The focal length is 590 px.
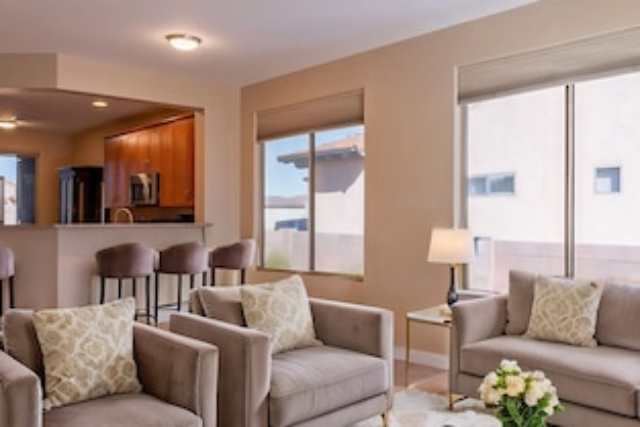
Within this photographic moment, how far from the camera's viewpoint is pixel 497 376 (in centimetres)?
180

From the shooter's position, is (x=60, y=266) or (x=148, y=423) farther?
(x=60, y=266)

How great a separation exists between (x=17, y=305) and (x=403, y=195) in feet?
12.5

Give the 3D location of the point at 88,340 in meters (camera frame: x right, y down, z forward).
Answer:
(-0.94, 0.53, 2.55)

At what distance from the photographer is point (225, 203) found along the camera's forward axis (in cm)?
673

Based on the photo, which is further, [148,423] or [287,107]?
[287,107]

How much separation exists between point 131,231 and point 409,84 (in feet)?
10.6

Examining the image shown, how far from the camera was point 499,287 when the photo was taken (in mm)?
4328

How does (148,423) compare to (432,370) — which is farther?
(432,370)

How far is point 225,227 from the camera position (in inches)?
266

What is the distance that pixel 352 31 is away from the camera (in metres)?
4.71

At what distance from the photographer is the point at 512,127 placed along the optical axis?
4220 millimetres

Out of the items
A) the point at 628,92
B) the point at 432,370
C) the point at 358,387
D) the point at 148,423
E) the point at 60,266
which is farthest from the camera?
the point at 60,266

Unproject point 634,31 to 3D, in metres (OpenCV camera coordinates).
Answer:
(1.94, -1.12, 3.44)

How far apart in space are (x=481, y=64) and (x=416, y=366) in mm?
2347

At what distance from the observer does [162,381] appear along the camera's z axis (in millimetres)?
2556

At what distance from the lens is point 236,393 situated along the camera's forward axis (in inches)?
104

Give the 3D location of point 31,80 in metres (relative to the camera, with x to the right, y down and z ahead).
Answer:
(-2.53, -1.18, 5.54)

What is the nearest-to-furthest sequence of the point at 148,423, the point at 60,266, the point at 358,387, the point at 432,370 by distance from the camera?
the point at 148,423 → the point at 358,387 → the point at 432,370 → the point at 60,266

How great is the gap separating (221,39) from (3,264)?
2700 millimetres

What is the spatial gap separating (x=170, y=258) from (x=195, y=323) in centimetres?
305

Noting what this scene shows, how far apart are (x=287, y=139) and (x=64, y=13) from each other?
2456 millimetres

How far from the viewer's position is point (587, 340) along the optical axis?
10.4 ft
